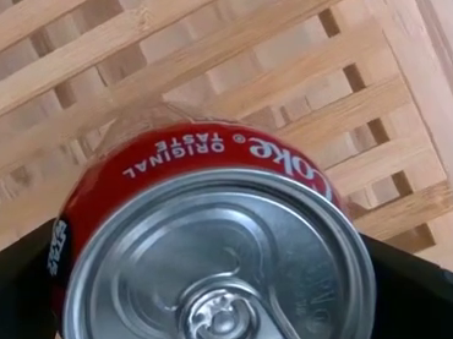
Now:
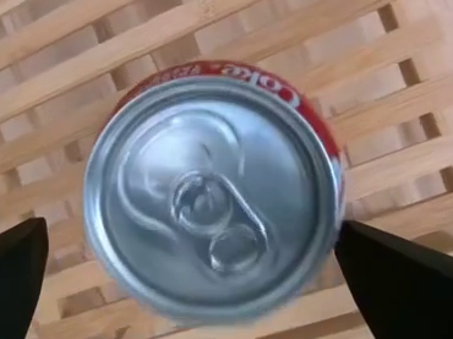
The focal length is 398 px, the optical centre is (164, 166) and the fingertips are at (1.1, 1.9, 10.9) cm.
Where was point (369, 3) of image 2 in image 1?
[310, 7]
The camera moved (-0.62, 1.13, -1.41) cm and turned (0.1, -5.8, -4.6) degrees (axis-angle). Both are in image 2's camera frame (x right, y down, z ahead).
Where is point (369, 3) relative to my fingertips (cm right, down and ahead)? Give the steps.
In image 1: (310, 7)
Lens distortion: small, but the point shifts too little to triangulate reliably
Estimated depth ~ 18.5 cm
Right of the camera = (x - centre x) * depth / focal length = (369 - 164) * 18.5 / 398 = 9.5 cm
Down from the camera = (y - centre y) * depth / focal length = (3 - 166) * 18.5 / 398 = -7.6 cm
Offset = (right, down, depth) - fingertips = (9.5, -7.6, 18.5) - (1.1, 1.9, 10.9) = (8.4, -9.5, 7.6) cm
Would closing now pinch that exact spot? no
